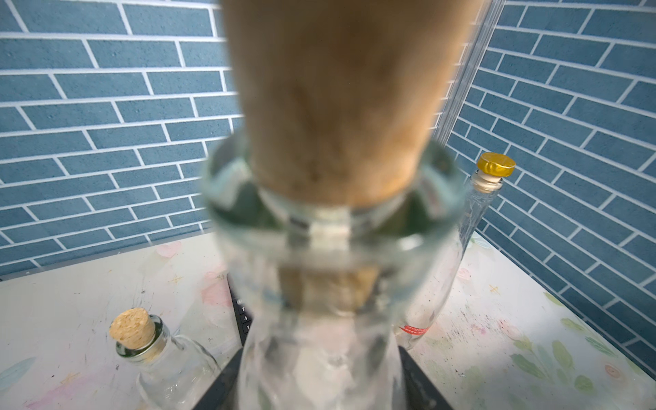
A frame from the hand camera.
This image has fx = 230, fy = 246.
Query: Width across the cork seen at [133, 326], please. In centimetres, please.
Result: 2.8 centimetres
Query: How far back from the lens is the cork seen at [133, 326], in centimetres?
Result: 16.2 centimetres
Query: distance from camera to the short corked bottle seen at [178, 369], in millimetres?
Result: 198 millimetres
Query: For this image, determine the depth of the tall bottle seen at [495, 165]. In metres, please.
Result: 0.204 metres
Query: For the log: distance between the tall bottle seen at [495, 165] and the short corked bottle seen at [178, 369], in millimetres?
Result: 324 millimetres
